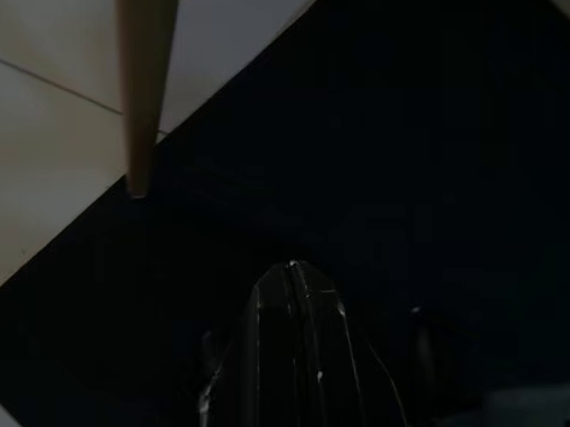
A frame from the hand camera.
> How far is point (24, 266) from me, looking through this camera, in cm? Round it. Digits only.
59
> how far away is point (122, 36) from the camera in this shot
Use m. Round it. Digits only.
0.31
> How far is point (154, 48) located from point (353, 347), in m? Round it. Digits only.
0.30
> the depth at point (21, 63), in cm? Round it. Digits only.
64
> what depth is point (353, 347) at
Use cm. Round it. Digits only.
8
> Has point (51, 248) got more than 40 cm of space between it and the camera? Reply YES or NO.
YES
